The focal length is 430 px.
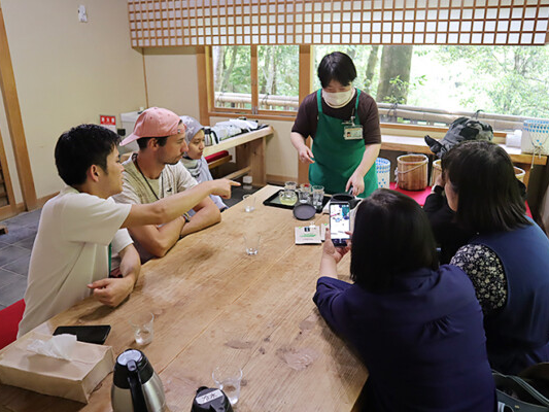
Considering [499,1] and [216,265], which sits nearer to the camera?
[216,265]

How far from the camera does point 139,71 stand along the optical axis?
544 cm

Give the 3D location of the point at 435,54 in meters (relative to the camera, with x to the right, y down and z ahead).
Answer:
(1.58, -1.49, 4.16)

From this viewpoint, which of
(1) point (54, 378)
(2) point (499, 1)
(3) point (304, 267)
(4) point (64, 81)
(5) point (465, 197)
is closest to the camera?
(1) point (54, 378)

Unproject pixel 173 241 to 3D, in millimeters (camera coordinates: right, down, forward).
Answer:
(-431, 152, 1845)

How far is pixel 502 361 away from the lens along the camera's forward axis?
134 centimetres

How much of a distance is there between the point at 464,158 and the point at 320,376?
79cm

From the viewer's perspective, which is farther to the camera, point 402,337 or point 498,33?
point 498,33

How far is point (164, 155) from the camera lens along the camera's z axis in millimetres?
2035

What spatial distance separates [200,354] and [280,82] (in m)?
4.15

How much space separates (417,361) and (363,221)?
36cm

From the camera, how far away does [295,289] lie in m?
1.50

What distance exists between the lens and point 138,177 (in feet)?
6.76

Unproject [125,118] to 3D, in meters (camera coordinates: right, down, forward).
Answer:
(-1.76, -1.03, 5.10)

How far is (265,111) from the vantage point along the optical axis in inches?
200

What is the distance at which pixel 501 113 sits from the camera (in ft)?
13.4

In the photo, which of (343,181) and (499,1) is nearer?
(343,181)

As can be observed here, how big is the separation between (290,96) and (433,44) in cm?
162

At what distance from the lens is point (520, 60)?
385 cm

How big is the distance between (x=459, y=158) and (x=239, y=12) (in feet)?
13.0

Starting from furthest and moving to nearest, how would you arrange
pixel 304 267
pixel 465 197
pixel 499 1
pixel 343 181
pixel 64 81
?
pixel 64 81
pixel 499 1
pixel 343 181
pixel 304 267
pixel 465 197

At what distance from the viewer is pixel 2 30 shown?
13.1ft

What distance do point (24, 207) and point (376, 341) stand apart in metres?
4.39
